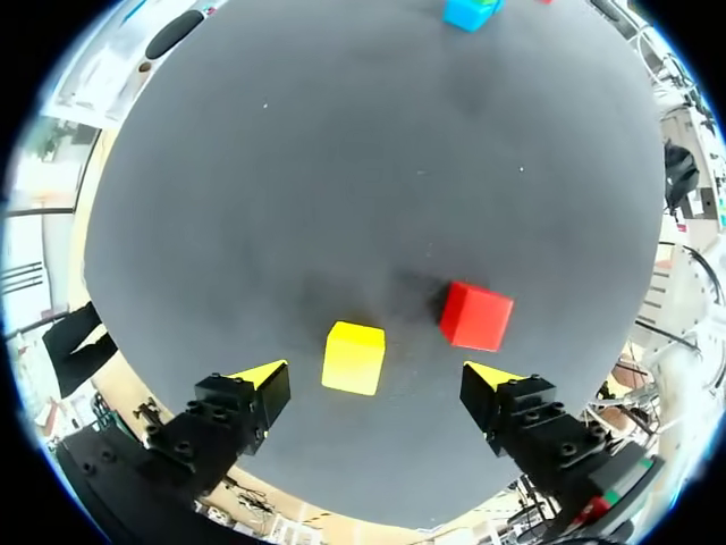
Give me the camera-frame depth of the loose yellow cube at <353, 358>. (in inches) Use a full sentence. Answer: The loose yellow cube at <353, 358> has a depth from the camera of 4.6in.
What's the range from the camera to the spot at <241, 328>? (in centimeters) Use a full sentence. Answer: The z-distance from the camera to the spot at <241, 328> is 14.9cm.
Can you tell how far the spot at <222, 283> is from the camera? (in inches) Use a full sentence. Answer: In camera coordinates, the spot at <222, 283> has a depth of 5.7in.
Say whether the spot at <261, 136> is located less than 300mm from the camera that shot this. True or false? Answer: true
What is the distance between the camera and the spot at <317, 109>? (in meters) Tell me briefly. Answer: The camera is separated from the spot at <317, 109> by 0.129m.
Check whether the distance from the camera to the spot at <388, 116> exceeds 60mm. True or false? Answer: true
